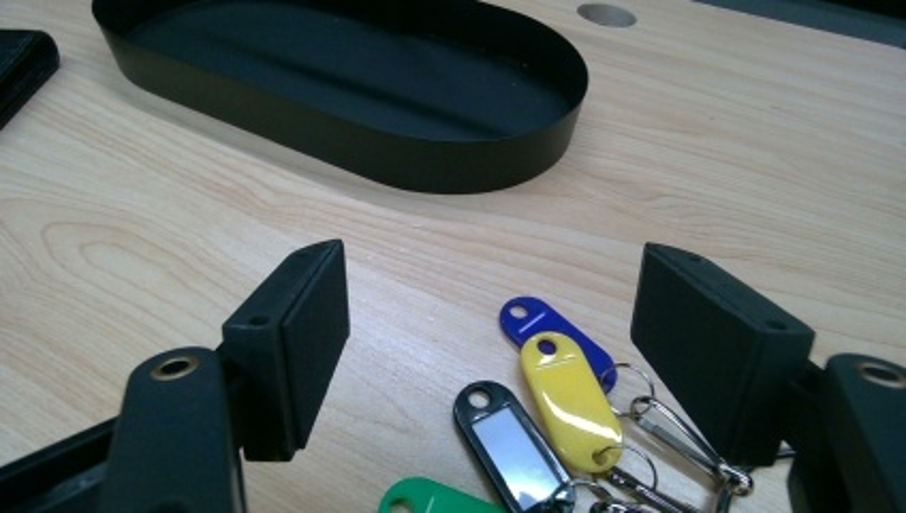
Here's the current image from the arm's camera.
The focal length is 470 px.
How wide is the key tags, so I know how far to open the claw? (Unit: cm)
around 2.1 cm
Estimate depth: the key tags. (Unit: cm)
around 14.6 cm
